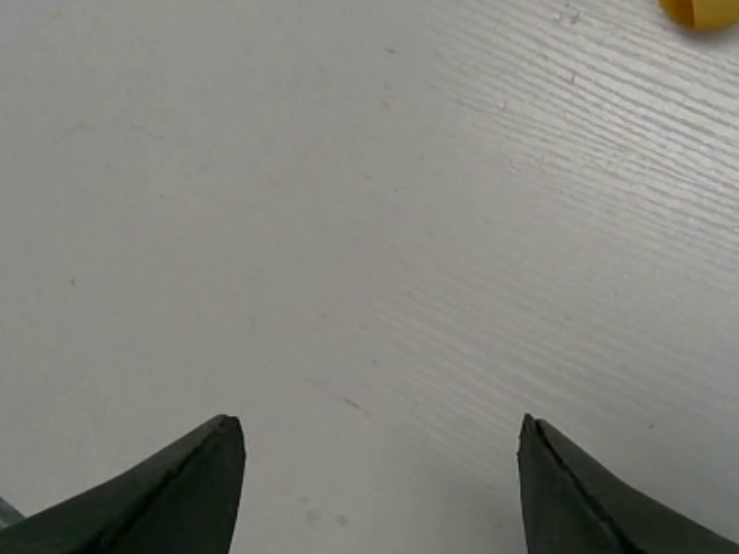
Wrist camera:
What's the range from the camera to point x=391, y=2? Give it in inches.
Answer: About 12.5 inches
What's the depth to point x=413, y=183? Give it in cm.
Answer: About 31.2 centimeters
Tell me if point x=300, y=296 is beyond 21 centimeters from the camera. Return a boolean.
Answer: True
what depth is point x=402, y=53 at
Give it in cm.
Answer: About 31.6 centimeters
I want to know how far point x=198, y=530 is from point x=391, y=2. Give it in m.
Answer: About 0.255 meters
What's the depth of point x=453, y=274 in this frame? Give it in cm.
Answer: About 30.3 centimeters
